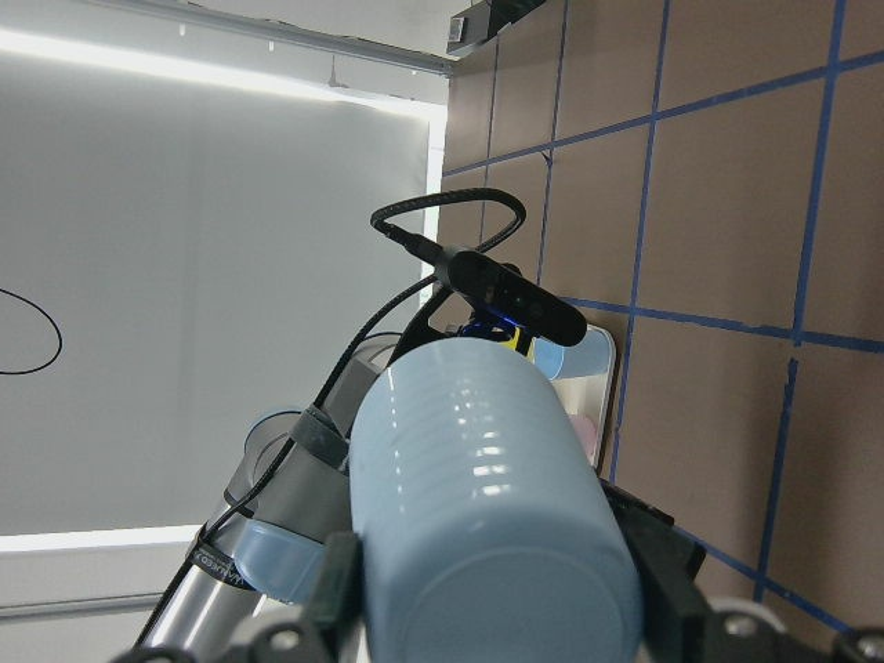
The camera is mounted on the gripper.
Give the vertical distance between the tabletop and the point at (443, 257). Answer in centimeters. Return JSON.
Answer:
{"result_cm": 40.2}
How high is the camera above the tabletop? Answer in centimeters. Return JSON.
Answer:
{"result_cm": 52.2}
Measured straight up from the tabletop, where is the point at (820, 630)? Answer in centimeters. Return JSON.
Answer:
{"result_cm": 0.0}
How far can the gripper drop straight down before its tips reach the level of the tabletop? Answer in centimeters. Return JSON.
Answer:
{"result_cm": 45.0}
